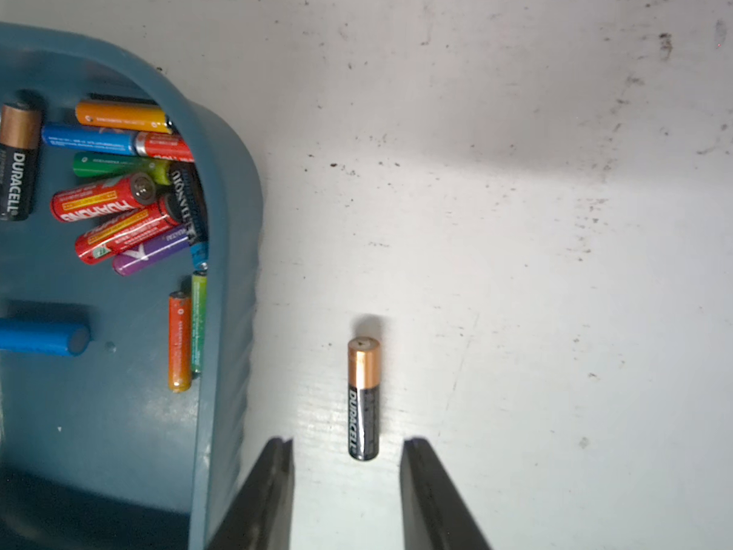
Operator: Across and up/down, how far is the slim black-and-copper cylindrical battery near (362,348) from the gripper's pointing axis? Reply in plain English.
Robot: The sideways and vertical offset from the gripper's axis to the slim black-and-copper cylindrical battery near (362,348) is 0.010 m to the right and 0.028 m down.
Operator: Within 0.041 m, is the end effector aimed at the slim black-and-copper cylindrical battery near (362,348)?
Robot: yes
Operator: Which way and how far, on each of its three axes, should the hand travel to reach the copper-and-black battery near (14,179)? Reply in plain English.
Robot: Shift 0.144 m to the left, 0.026 m up and 0.107 m forward.
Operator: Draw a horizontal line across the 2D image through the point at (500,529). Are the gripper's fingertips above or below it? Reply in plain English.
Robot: The gripper's fingertips appear above the point at (500,529) in the 2D image.
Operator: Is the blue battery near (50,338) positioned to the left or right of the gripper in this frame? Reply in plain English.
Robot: That's left.
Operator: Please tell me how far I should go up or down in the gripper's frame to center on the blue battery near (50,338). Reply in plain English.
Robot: In the tool frame, the vertical correction needed to align with the blue battery near (50,338) is 0.037 m down.
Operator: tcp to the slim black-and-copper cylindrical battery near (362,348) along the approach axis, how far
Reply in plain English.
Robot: About 0.068 m, forward only.
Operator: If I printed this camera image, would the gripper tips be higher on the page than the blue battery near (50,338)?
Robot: No.
